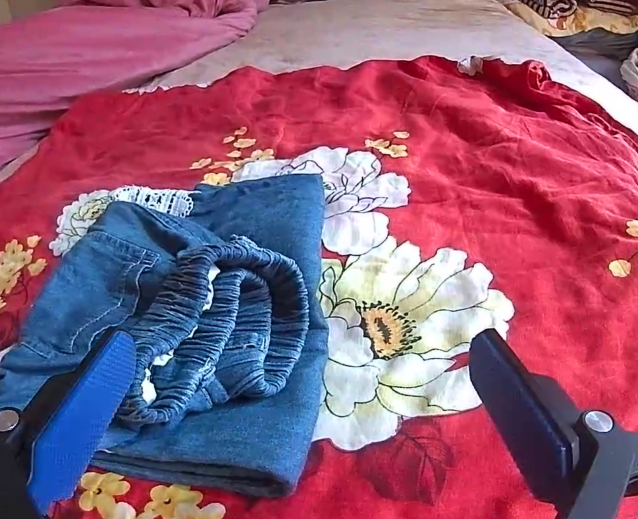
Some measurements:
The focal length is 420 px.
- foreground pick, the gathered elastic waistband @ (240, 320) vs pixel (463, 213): the gathered elastic waistband @ (240, 320)
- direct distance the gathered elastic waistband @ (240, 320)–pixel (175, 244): 6.9 centimeters
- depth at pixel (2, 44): 49.5 centimeters
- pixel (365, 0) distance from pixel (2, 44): 118.7 centimeters
